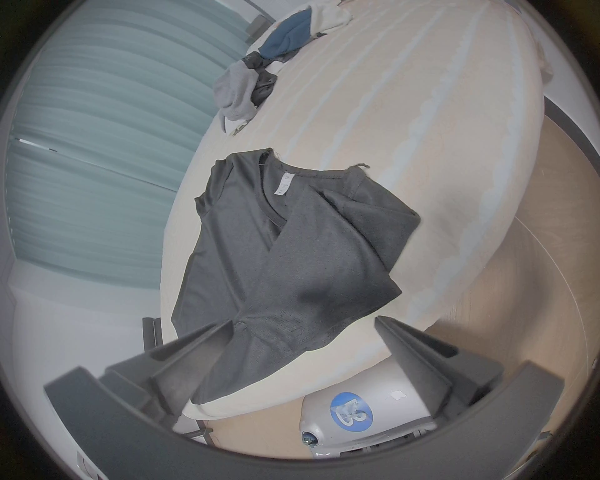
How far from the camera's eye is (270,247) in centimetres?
18.7

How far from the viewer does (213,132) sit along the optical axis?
0.689 m

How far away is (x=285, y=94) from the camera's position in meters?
0.267

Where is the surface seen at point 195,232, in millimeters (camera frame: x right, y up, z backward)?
(-311, 22, -430)

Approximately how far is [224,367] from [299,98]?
477mm

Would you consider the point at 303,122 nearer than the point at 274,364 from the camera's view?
No

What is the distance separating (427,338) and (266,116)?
0.410 meters

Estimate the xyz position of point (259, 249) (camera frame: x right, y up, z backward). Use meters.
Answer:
(-0.051, -0.011, -0.201)

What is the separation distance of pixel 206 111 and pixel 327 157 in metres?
1.559

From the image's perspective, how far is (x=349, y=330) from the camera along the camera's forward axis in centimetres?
11.5

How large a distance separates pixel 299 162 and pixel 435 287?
18.9 cm

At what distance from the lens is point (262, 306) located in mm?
172

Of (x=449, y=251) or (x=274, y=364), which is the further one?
(x=274, y=364)

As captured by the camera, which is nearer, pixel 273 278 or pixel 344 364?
pixel 344 364

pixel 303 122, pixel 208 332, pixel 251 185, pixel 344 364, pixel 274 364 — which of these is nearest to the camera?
pixel 208 332

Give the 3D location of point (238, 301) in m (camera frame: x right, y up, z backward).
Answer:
(-0.085, -0.085, -0.208)

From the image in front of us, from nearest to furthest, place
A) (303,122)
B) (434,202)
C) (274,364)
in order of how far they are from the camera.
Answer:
(434,202) < (274,364) < (303,122)

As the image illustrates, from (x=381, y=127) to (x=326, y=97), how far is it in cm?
12.2

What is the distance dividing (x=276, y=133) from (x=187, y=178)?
0.968 meters

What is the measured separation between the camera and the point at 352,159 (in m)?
0.141

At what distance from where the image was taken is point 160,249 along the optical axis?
1.598m

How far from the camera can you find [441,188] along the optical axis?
89mm

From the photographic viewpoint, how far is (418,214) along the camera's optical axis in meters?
0.099
